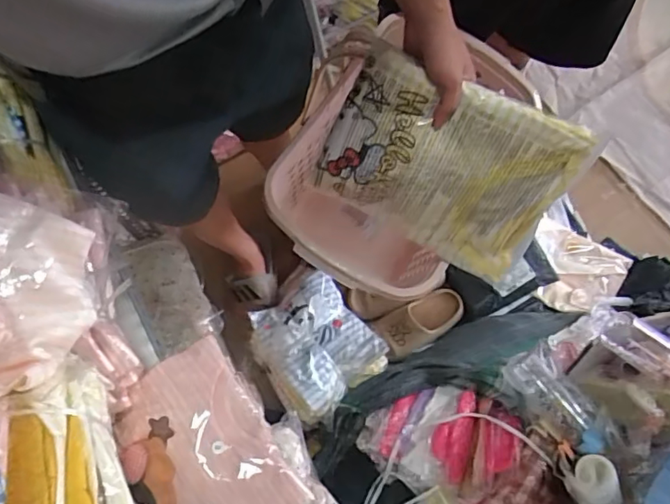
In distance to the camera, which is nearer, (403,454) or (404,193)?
(404,193)

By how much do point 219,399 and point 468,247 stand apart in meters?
0.385

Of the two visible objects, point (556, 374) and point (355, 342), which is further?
point (355, 342)

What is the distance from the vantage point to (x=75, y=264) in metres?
0.450

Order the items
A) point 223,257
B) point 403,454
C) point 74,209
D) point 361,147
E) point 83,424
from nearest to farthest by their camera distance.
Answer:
point 83,424 < point 74,209 < point 361,147 < point 403,454 < point 223,257

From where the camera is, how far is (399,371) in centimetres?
116.2

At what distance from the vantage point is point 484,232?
2.307 feet

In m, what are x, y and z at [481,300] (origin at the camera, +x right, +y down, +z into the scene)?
(0.350, 0.115, 1.294)

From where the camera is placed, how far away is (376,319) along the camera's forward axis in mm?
1263

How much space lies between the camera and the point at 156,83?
20.47 inches

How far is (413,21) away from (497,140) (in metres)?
0.166

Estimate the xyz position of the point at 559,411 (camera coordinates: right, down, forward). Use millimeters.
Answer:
(430, 304, 1038)

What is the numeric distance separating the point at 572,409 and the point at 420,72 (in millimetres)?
727

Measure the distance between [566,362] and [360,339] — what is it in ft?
1.393

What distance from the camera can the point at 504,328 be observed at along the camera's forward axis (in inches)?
47.76

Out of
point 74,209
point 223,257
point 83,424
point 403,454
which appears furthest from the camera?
point 223,257

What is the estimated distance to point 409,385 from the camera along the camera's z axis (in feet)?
3.671

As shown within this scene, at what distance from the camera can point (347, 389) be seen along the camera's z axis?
115.9 centimetres

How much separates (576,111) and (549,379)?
80.3 cm

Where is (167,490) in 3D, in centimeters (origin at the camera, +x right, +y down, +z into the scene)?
(-16.0, 22.6, 51.6)

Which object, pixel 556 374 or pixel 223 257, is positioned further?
pixel 223 257

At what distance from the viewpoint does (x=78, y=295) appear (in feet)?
1.470

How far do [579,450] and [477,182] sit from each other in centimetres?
62.4
